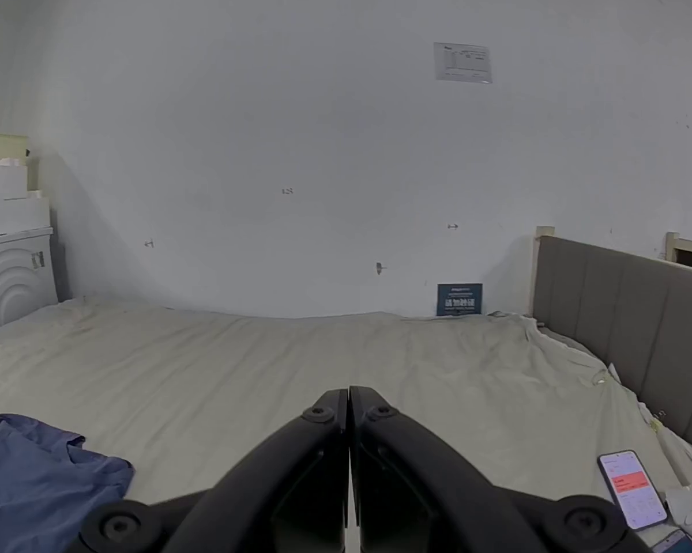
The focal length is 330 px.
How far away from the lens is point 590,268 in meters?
0.711

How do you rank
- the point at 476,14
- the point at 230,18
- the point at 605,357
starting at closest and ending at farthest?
the point at 605,357 < the point at 476,14 < the point at 230,18

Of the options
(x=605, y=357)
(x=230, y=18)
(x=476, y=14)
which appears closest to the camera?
(x=605, y=357)

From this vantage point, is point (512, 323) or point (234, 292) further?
point (234, 292)

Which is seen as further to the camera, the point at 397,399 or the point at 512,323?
the point at 512,323

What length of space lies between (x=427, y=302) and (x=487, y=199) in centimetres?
45.1

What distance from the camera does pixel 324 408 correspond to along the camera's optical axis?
3.76 inches

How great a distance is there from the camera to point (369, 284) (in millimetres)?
1213

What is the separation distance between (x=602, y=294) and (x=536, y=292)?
1.271 feet

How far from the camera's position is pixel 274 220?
118.9cm

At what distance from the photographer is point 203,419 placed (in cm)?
57.1

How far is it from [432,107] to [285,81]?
1.839 feet

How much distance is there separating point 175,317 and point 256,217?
1.612 feet

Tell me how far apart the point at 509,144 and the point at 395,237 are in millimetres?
567

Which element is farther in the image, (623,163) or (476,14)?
(623,163)

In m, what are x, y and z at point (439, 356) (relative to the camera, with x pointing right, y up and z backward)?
(0.246, -0.216, -0.831)

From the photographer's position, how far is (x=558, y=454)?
424 mm

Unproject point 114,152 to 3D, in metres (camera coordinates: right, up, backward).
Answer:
(-1.060, 0.539, -1.176)

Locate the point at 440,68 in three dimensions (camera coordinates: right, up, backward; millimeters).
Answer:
(353, 772, -1021)

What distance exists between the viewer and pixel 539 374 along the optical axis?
67.4 cm

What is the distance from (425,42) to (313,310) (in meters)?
1.120

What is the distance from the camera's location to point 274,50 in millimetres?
1044

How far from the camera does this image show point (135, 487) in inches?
14.64
